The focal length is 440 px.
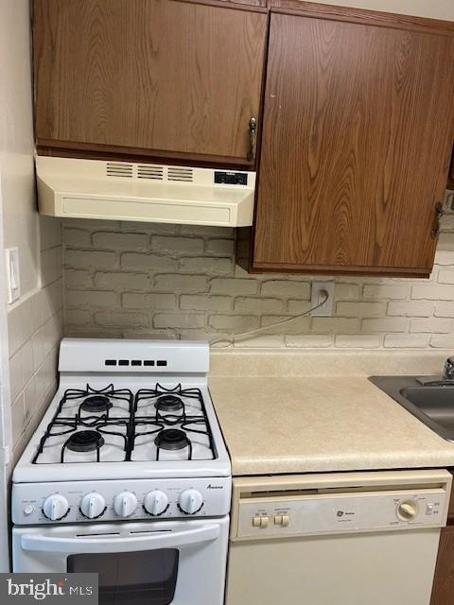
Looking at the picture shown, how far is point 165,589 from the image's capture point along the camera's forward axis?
1.11 meters

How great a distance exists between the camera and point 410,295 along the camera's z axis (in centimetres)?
179

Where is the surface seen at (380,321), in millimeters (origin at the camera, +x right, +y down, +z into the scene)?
(631, 80, 1797)

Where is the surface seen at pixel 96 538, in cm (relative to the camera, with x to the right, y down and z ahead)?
(-30, 55, 102)

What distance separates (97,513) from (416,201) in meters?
1.26

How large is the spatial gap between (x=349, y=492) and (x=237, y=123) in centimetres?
107

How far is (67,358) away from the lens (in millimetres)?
1461

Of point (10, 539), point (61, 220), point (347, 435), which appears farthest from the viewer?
point (61, 220)

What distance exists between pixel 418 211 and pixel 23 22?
1.22m

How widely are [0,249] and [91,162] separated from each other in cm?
42

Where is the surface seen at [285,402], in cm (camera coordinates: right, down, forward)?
(20, 34, 149)

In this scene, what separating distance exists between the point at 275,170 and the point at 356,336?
0.82 metres

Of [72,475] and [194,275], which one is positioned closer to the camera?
[72,475]

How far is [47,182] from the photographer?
1.15 m

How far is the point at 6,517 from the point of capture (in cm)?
100

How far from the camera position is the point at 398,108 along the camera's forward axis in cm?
132

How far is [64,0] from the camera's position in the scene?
3.66 ft

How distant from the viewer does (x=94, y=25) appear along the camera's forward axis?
3.74ft

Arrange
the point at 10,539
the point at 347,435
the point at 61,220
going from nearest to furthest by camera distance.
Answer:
the point at 10,539 → the point at 347,435 → the point at 61,220

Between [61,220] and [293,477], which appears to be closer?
[293,477]

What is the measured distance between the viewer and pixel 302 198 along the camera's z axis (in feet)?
4.34

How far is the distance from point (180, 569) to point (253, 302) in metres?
0.93
